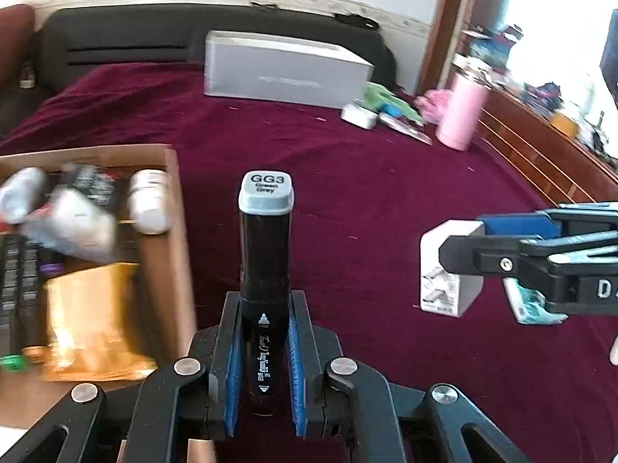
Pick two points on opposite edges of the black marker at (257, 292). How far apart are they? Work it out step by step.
Real size: about 1.5 cm
Edge pixels: (240, 292), (289, 292)
Apparent size = 289 - 240 = 49 px
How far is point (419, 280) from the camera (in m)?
0.273
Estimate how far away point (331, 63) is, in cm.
52.2
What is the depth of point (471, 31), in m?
1.036
